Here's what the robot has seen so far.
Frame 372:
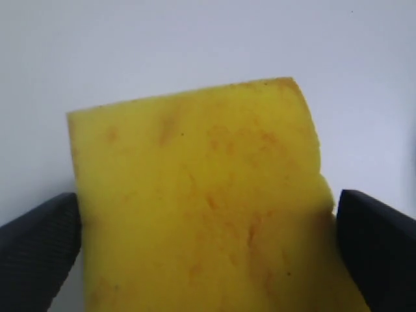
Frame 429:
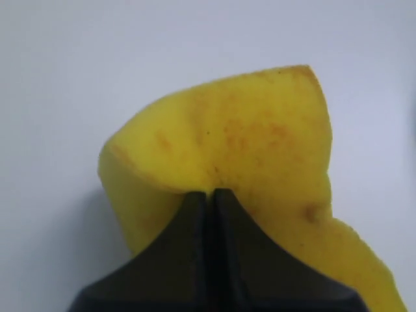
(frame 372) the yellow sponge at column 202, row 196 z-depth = 12.0cm
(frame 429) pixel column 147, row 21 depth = 22.5cm
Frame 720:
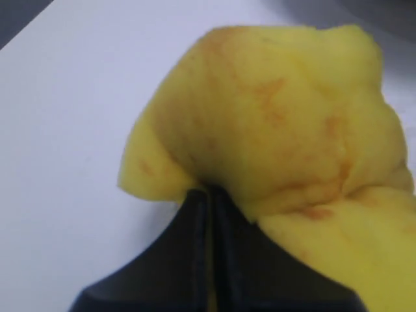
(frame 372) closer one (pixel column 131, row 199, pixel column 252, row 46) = pixel column 131, row 199
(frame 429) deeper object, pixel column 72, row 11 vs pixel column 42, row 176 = pixel column 72, row 11
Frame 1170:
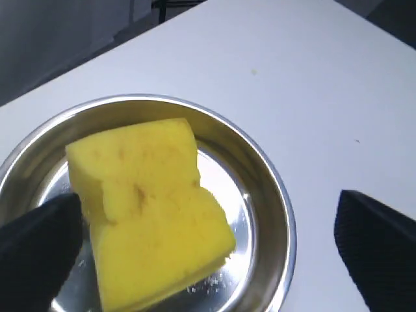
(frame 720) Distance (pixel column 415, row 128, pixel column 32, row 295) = 19.4cm
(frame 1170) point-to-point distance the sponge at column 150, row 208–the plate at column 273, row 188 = 12.0cm
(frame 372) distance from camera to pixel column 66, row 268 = 11.0cm
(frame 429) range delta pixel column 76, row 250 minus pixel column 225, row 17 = -6.3cm
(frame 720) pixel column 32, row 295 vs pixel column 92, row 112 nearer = pixel column 32, row 295
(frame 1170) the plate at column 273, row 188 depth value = 29.2cm
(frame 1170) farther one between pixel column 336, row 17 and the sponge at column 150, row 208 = pixel column 336, row 17
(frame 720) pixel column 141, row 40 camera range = 20.0cm
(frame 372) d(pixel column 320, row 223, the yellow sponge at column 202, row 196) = 4.5cm
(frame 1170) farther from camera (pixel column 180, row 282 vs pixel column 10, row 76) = pixel column 10, row 76
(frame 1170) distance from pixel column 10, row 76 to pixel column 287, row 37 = 72.4cm
